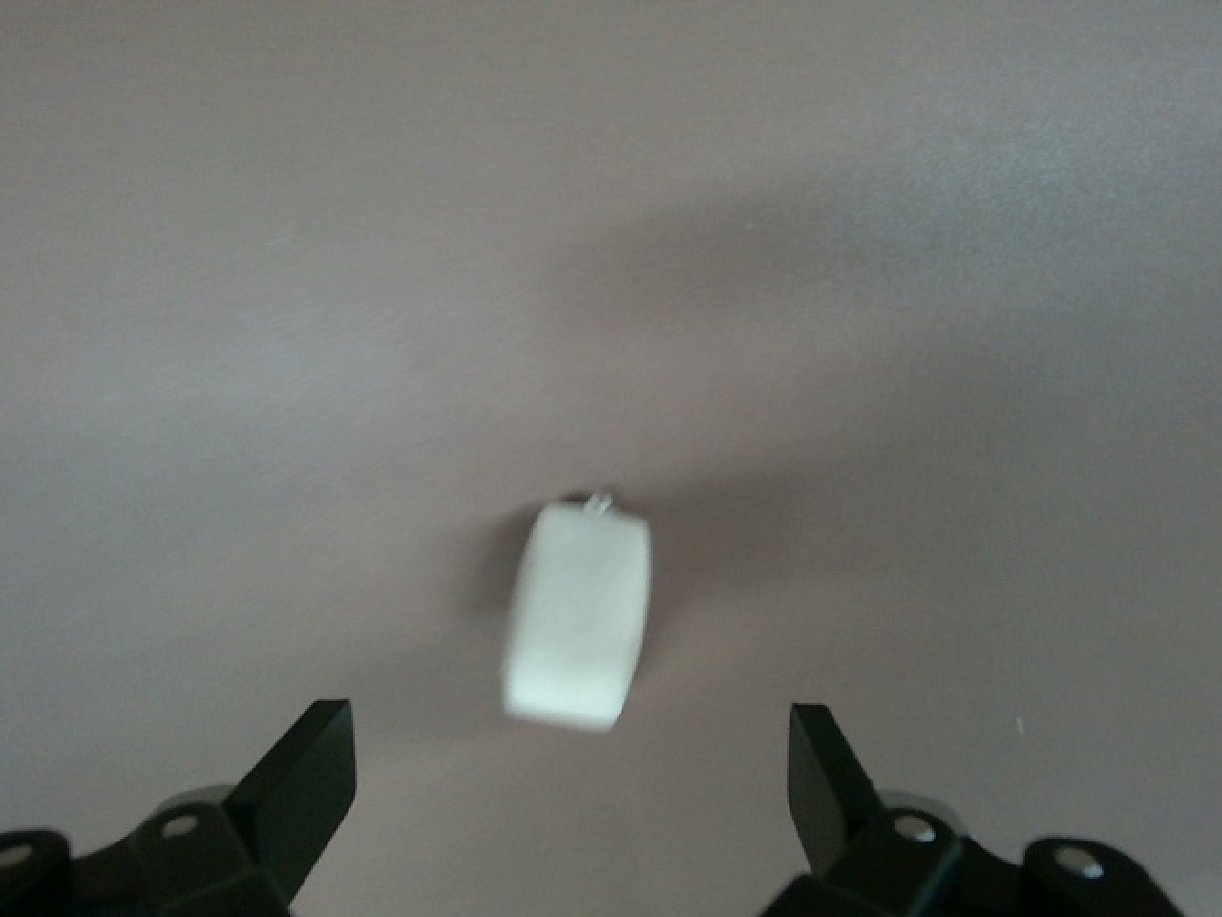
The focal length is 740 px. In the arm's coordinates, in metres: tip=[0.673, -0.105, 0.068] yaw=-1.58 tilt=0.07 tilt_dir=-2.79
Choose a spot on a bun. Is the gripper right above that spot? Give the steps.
Bun: at (577, 614)
Spot straight below the gripper: (576, 663)
Offset right in the picture ≈ 0.001 m
Offset up in the picture ≈ 0.014 m
Picture right, in the arm's axes = (cos(yaw), sin(yaw)) = (cos(-1.58), sin(-1.58)) = (-0.009, -1.000)
Picture up, in the arm's axes = (-sin(yaw), cos(yaw)) = (1.000, -0.009)
Move = offset right × picture right + offset up × picture up = 0.001 × (-0.009, -1.000) + 0.014 × (1.000, -0.009) = (0.014, -0.001) m
Goal = tip + move = (0.673, -0.105) + (0.014, -0.001) = (0.687, -0.106) m
Distance to move = √(0.014² + (-0.001)²) = 0.014 m
Lined up (within 0.02 m)? 0.014 < 0.02, so yes
